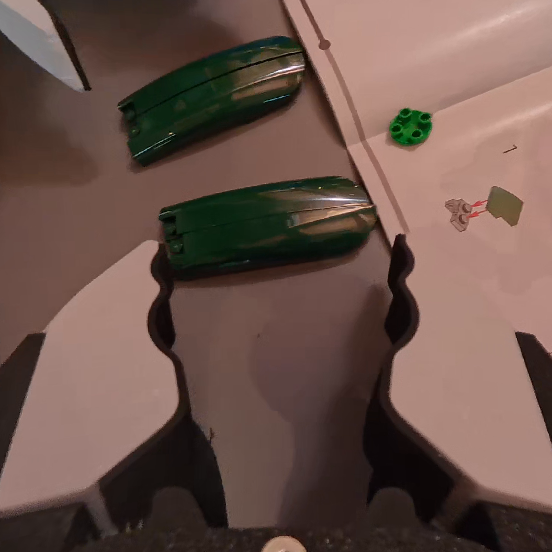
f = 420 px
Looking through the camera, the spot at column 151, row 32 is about 200 mm away.
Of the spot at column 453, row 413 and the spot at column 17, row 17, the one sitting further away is the spot at column 17, row 17.
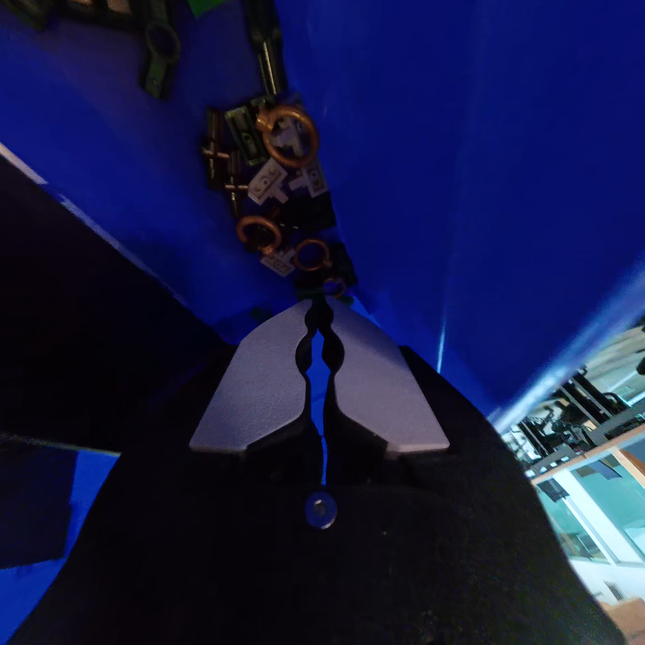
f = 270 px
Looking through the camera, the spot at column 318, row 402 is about 142 mm away.
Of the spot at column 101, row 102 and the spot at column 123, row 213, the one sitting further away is the spot at column 123, row 213.
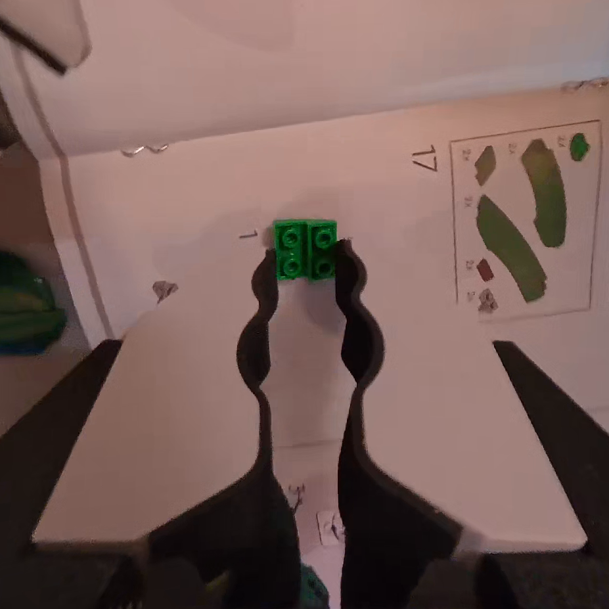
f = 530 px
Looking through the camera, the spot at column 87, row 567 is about 62 mm away.
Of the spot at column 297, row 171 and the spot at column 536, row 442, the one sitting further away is the spot at column 297, row 171.
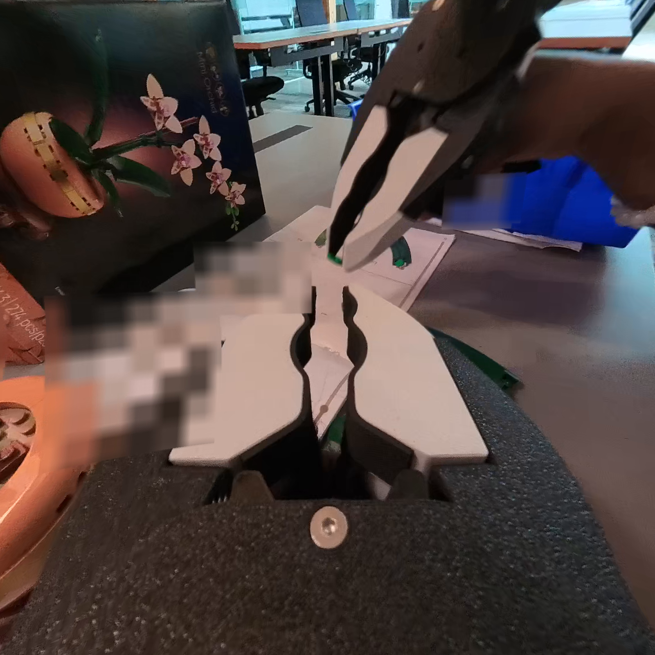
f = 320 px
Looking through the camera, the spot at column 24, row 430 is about 118 mm away.
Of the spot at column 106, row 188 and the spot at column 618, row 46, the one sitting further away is the spot at column 618, row 46.
